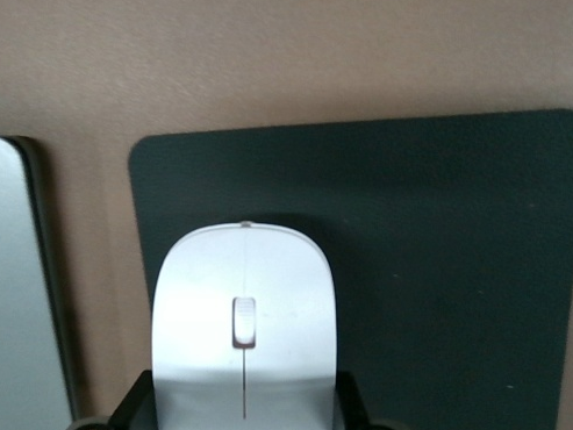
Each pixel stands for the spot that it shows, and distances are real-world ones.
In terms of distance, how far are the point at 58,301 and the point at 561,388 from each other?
0.207 meters

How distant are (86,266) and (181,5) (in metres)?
0.105

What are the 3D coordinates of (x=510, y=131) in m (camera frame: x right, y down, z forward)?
(0.078, -0.029, 0.160)

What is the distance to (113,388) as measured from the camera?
190 millimetres

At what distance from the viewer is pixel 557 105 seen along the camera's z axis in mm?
158

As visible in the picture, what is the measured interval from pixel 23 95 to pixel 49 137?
1.7cm

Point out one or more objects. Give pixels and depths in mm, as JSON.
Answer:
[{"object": "white mouse", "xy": [242, 362], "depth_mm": 134}]

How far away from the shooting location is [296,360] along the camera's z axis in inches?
5.32

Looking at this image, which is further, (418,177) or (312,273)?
(418,177)

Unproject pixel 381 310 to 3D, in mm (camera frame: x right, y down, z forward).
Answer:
(37, 37, 174)

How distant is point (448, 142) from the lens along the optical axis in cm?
16.1

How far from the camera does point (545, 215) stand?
0.543 ft

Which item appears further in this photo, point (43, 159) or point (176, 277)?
point (43, 159)

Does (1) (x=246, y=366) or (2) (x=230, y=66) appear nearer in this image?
(1) (x=246, y=366)

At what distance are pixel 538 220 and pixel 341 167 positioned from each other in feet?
0.246

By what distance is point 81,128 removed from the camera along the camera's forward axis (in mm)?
166

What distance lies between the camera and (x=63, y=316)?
17.9cm

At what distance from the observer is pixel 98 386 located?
19.0cm
